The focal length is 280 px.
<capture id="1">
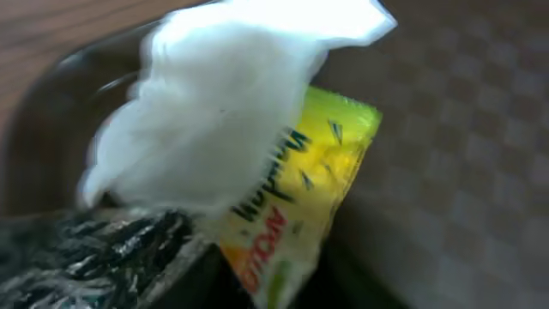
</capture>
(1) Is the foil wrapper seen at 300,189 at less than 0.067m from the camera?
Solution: no
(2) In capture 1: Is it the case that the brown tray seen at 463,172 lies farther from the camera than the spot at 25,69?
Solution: no
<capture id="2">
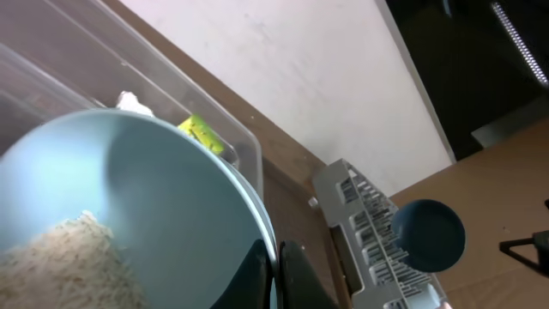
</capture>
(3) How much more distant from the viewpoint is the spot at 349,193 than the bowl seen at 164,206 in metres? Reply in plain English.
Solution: Around 0.544m, I think.
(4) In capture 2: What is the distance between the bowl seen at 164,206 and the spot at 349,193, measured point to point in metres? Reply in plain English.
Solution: I'd say 0.596m.
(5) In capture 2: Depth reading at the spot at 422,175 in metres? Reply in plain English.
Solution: The depth is 1.147m.
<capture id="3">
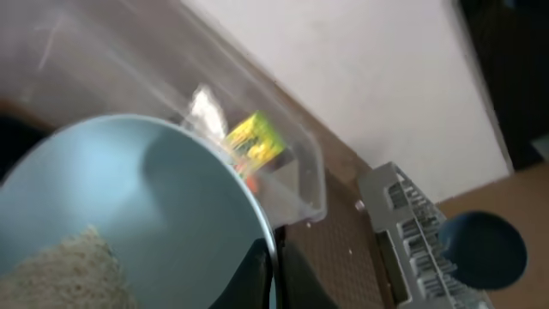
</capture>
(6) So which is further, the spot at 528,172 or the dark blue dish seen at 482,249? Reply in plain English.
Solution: The spot at 528,172 is further.
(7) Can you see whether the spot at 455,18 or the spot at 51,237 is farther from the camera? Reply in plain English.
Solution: It's the spot at 455,18.
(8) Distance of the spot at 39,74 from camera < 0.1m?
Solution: no
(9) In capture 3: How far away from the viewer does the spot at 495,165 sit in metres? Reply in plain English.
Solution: Maybe 0.983m.
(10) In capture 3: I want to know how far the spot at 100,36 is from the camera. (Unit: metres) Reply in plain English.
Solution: Maybe 0.287m.
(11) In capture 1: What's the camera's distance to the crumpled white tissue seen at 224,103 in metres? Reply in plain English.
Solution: The crumpled white tissue seen at 224,103 sits about 0.106m away.
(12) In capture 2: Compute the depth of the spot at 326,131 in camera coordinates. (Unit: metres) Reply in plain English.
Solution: Maybe 0.823m.
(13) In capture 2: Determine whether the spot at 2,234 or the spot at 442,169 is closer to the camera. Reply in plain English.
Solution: Should be the spot at 2,234.
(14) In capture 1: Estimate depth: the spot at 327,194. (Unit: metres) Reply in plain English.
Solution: I'd estimate 0.100m.
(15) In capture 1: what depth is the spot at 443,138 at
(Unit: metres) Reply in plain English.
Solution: Around 0.113m.
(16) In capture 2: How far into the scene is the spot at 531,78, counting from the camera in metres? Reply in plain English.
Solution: Around 0.877m.
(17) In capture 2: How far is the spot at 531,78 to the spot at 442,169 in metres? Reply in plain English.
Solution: My estimate is 0.425m.
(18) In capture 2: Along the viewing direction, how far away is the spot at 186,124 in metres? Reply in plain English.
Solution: Roughly 0.337m.
